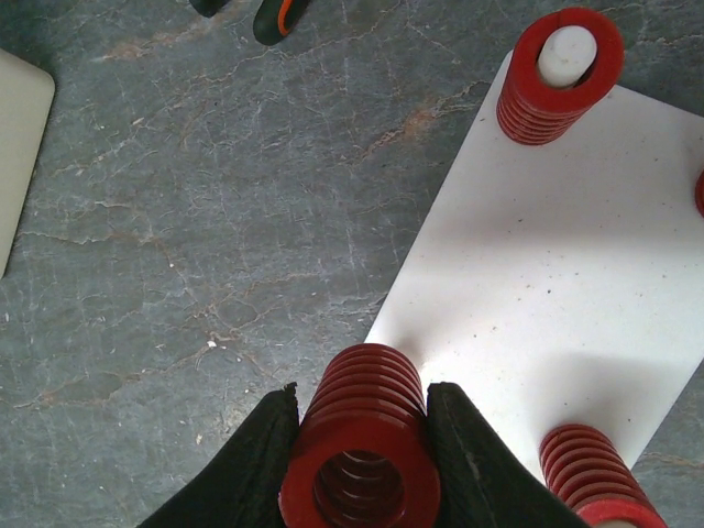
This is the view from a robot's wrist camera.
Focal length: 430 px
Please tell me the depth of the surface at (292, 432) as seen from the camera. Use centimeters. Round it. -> Around 8cm
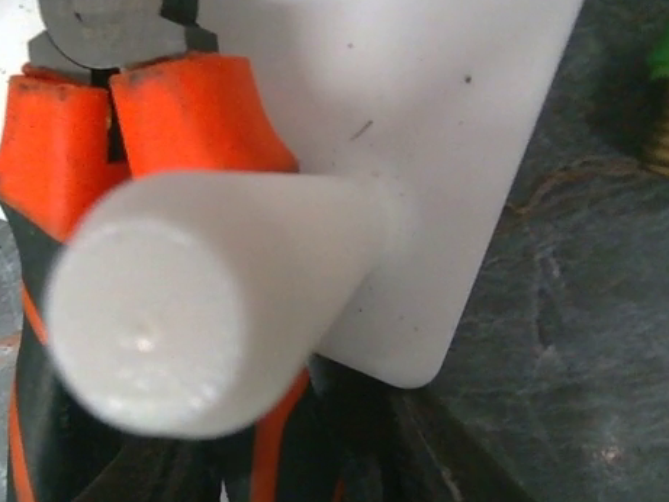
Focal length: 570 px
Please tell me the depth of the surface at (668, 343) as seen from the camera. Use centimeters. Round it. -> Around 9cm
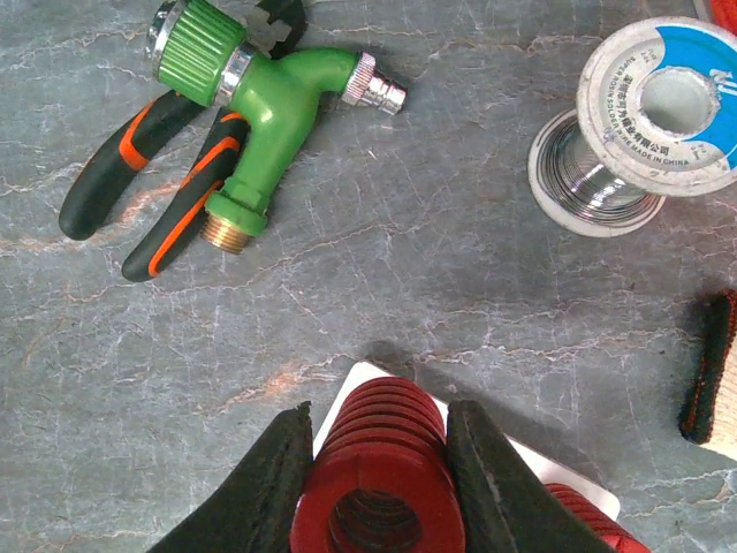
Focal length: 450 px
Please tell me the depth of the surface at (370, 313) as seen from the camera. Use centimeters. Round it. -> Around 21cm
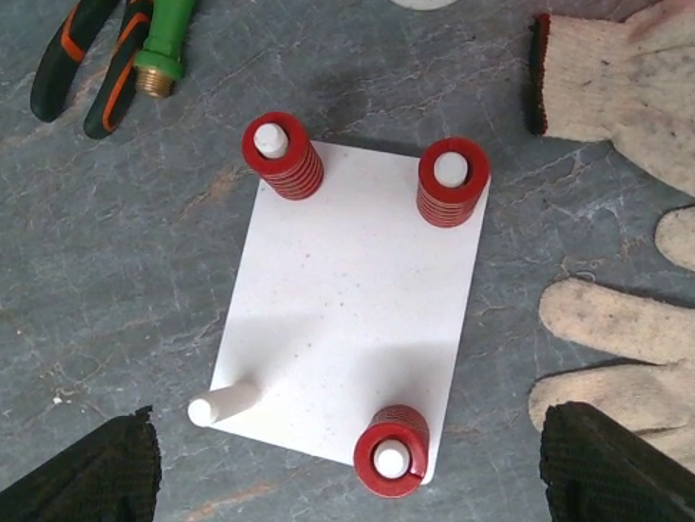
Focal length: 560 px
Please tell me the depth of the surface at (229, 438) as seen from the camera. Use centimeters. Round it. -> Around 30cm
